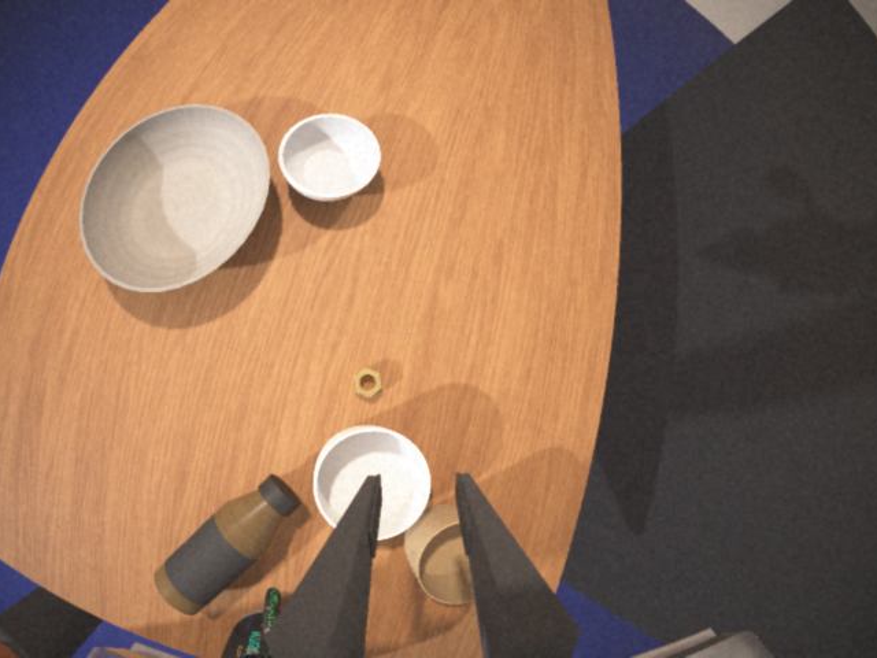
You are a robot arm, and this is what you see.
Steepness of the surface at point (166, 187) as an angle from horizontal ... 0°
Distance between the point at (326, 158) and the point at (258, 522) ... 28.9 cm
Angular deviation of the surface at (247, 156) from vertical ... 42°
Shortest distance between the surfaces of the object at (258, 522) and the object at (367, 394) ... 8.5 cm
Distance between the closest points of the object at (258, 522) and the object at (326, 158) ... 20.3 cm
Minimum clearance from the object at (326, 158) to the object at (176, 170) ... 1.0 cm
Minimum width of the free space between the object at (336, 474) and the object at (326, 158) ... 16.9 cm
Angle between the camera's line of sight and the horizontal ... 71°
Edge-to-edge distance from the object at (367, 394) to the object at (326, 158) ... 13.0 cm
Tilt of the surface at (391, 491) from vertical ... 90°
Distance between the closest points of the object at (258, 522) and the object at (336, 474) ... 1.3 cm
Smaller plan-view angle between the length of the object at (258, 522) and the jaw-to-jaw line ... 43°
